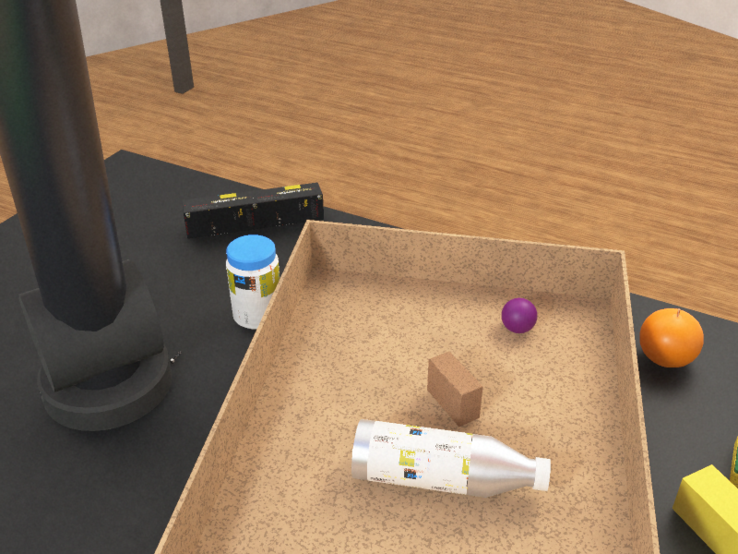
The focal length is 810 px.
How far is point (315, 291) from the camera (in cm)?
104.6
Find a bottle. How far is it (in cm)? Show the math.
Pixel: (443, 460)
Opposite edges: (353, 447), (549, 475)
Size in pixels = √((549 - 353)² + (475 - 447)²) = 198 px
Actual size ≈ 18.5 cm
Depth = focal length × actual size / size in pixels = 810 × 18.5 / 198 = 75.7 cm
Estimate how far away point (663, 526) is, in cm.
75.9
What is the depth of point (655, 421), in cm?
86.5
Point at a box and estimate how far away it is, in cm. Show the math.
Pixel: (253, 210)
Opposite edges: (185, 219), (322, 201)
Size in pixels = √((322 - 185)² + (219 - 201)²) = 138 px
Actual size ≈ 19.5 cm
Depth = focal length × actual size / size in pixels = 810 × 19.5 / 138 = 114.5 cm
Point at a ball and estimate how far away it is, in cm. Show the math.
Pixel: (518, 315)
Opposite edges: (501, 315), (537, 315)
Size in pixels = 537 - 501 = 36 px
Actual size ≈ 4.2 cm
Depth = focal length × actual size / size in pixels = 810 × 4.2 / 36 = 94.5 cm
